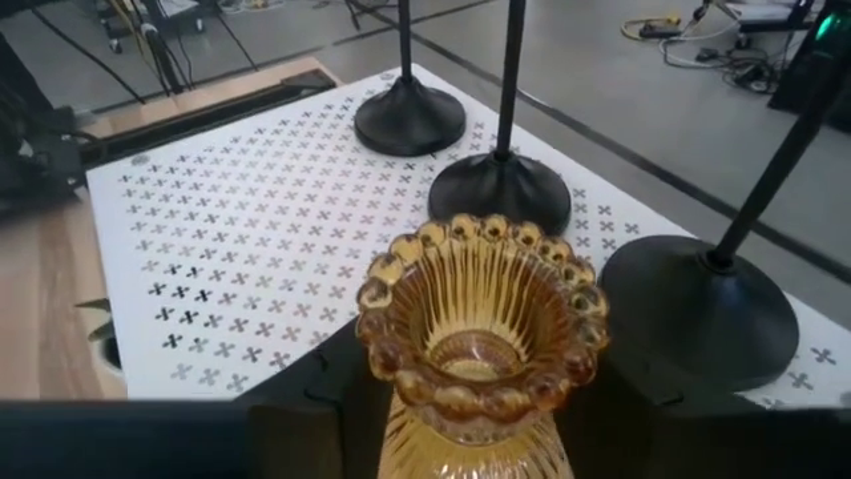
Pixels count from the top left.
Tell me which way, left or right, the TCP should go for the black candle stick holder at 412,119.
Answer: I'd say left.
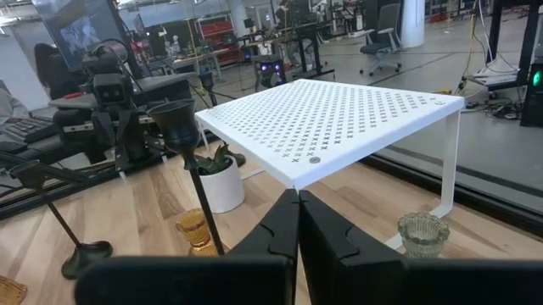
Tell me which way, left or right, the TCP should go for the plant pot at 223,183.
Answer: I'd say left.
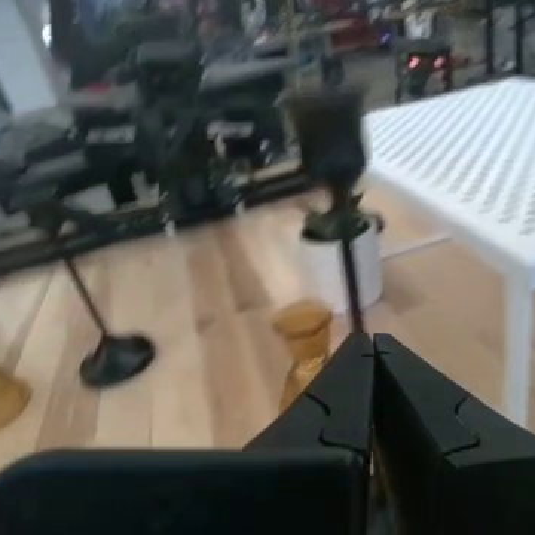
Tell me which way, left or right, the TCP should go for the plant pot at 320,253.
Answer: I'd say left.
